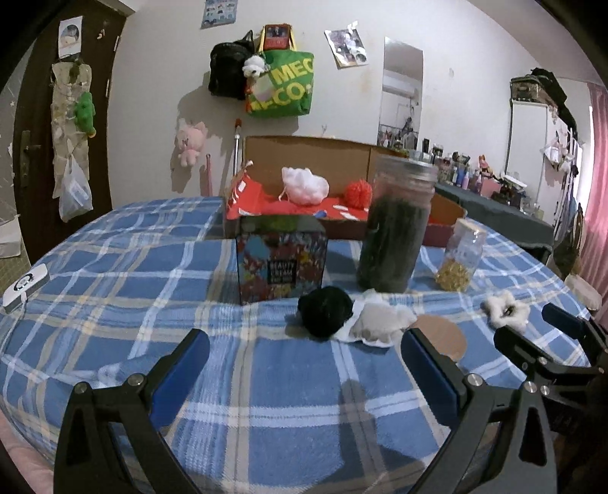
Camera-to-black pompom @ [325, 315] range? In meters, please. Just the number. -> 0.152
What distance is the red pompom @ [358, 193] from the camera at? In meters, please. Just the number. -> 0.453
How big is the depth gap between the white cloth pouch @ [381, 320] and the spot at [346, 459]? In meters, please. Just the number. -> 0.082
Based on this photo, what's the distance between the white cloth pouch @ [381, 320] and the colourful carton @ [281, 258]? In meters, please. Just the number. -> 0.089
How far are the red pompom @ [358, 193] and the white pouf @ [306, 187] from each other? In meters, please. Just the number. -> 0.115
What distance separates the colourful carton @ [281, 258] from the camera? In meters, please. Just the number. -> 0.172
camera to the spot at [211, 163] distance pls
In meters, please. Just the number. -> 1.183
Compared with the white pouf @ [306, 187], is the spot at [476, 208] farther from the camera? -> yes
